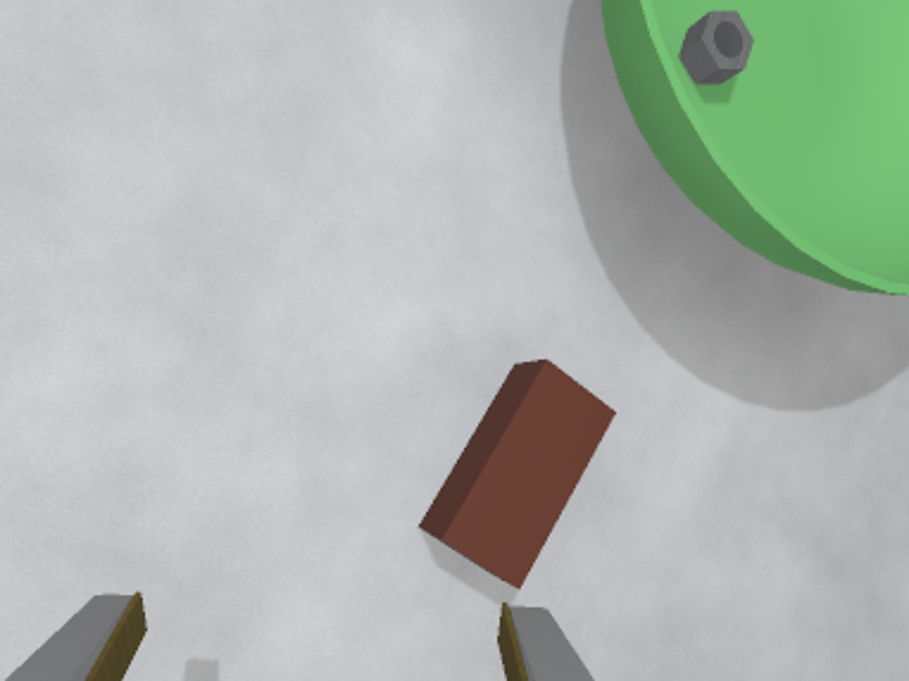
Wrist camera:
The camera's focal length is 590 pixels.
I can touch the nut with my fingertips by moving 116 mm to the right, 109 mm up and 140 mm forward.
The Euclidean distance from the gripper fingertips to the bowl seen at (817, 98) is 257 mm.
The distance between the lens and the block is 166 mm.
